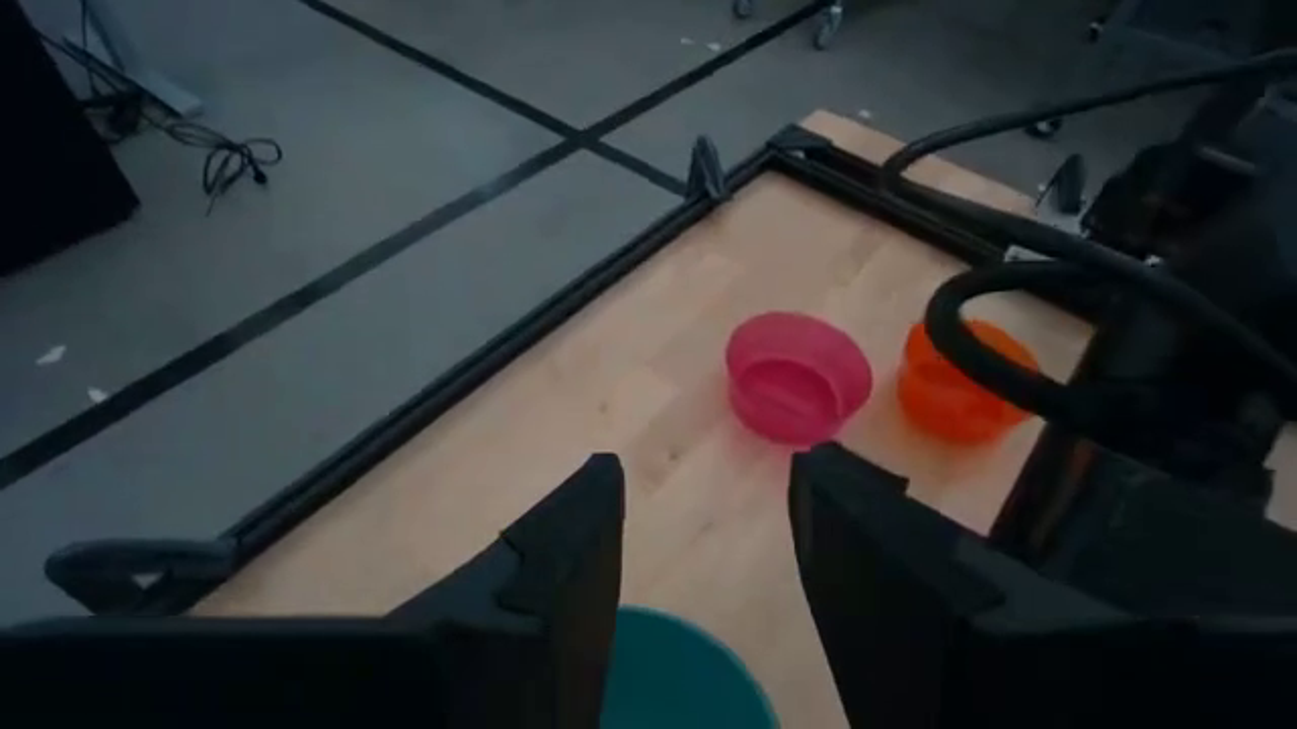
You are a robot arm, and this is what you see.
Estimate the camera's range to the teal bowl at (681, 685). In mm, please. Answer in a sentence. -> The photo places the teal bowl at (681, 685) at a depth of 311 millimetres.
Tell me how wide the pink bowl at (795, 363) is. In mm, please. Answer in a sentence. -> The pink bowl at (795, 363) is approximately 118 millimetres in width.
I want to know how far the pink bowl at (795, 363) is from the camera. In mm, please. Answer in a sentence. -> From the lens, the pink bowl at (795, 363) is about 575 millimetres away.
